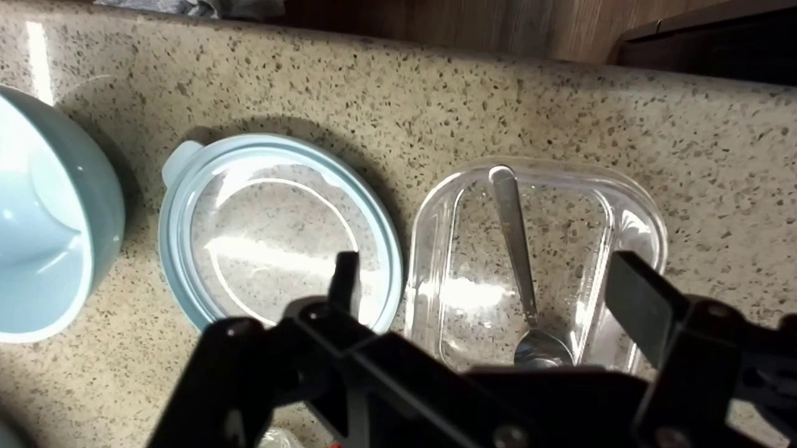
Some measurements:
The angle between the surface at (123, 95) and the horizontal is 0°.
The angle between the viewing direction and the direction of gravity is 22°.
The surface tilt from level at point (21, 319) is 55°.
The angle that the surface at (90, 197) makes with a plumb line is 22°.
